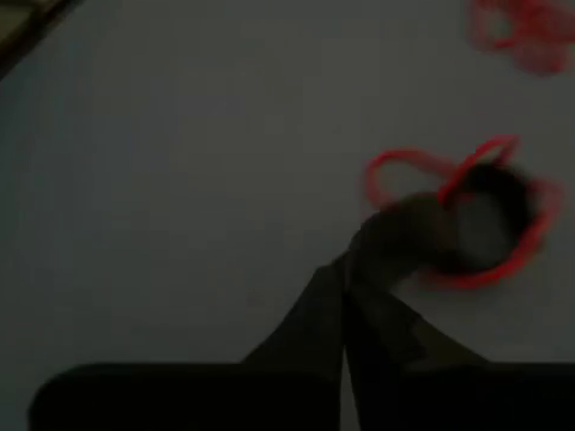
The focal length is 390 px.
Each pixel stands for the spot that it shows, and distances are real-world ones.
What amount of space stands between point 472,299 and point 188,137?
132 millimetres

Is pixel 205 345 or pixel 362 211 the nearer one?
pixel 205 345

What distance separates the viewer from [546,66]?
0.210m

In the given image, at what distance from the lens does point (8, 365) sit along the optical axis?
12.0 centimetres

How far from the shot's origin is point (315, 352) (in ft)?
0.197

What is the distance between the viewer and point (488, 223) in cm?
15.4

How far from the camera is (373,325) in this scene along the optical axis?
0.232 feet

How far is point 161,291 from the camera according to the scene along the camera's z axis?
0.440 ft

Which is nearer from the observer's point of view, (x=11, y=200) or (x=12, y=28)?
(x=11, y=200)

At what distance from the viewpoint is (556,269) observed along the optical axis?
14.4 cm

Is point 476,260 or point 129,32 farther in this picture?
point 129,32

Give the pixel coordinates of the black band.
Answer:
(381, 244)

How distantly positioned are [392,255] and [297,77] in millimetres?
107

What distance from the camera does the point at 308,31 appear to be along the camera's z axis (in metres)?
0.215

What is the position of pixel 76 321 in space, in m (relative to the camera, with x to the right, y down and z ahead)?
(-0.068, 0.034, 0.128)

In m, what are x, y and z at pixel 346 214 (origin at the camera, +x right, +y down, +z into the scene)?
(0.024, 0.000, 0.153)

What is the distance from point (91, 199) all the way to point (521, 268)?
16.7 cm

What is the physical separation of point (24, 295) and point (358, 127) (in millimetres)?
145
